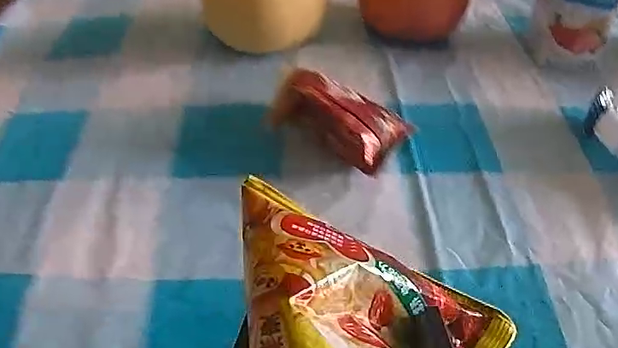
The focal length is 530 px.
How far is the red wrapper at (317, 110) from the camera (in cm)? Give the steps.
Physical size: about 6.2 cm
Opposite edges: (277, 90), (391, 148)
Apparent size = sqrt((391 - 277)^2 + (148 - 90)^2) = 128 px
Distance from the camera = focal length * physical size / apparent size = 530 * 6.2 / 128 = 25.7 cm
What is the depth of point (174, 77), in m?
0.296
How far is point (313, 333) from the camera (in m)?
0.093
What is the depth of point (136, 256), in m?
0.209
